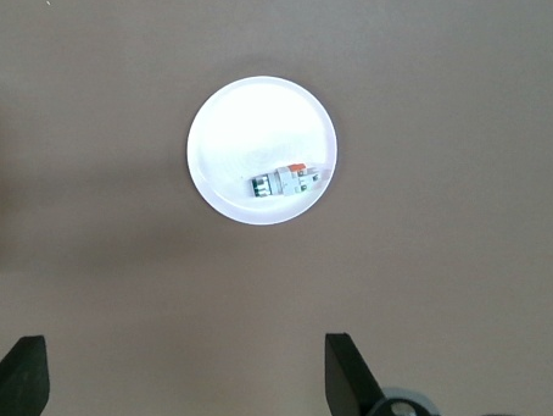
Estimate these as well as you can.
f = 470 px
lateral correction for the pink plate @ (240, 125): right
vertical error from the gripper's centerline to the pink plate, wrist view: up: 66 mm
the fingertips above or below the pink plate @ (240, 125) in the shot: below
